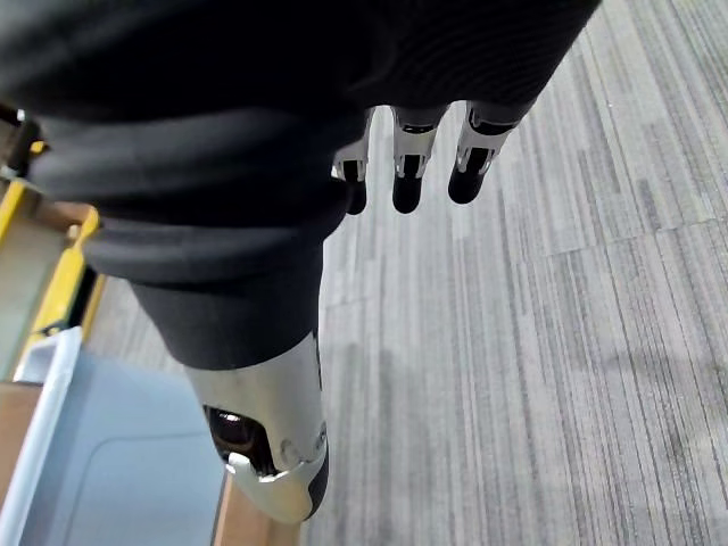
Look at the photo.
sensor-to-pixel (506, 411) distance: 54cm.
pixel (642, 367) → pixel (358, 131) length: 56cm.
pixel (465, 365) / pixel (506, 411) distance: 9cm.
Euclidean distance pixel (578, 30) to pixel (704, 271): 56cm.
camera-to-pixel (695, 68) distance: 51cm.
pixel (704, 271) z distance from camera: 44cm.
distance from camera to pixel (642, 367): 45cm.
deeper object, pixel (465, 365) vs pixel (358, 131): Pixel (465, 365).
